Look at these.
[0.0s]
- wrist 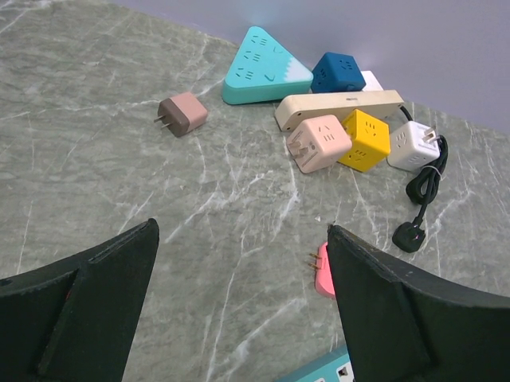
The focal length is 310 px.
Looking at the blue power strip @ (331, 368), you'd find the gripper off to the left in this shot.
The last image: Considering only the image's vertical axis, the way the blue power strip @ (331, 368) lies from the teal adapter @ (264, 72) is down.
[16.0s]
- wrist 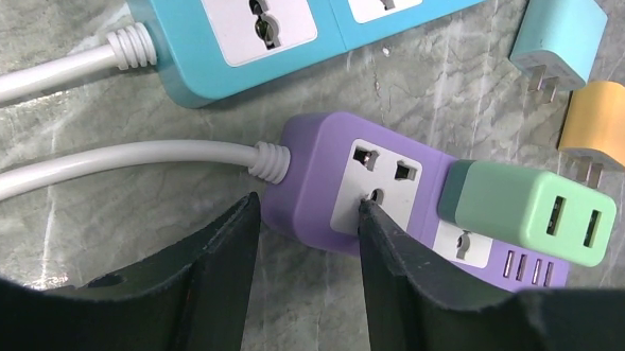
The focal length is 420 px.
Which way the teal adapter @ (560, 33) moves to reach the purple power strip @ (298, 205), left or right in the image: left.
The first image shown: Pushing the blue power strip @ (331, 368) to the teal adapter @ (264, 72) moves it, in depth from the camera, farther
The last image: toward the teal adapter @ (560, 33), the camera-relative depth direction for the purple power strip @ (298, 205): farther
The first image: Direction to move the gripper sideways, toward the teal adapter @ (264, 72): right.
